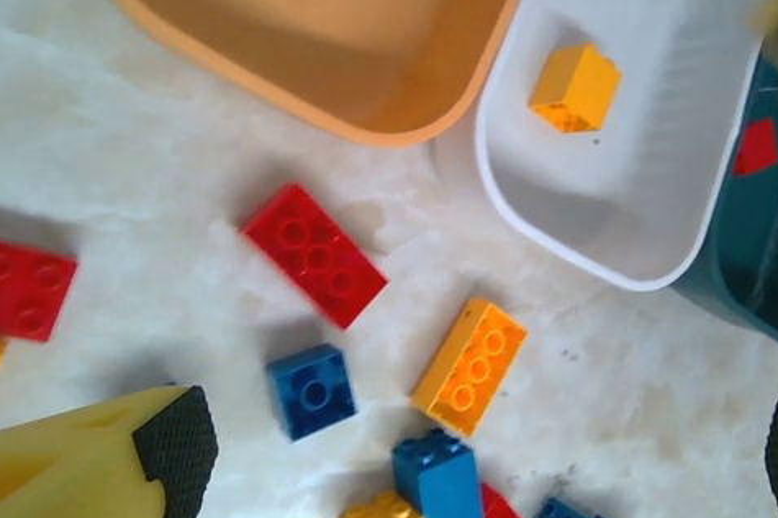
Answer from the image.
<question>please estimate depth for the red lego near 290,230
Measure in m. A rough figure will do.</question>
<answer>about 0.28 m</answer>
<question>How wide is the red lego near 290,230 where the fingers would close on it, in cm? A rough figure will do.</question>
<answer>about 3 cm</answer>
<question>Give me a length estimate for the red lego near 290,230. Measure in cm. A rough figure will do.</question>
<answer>about 7 cm</answer>
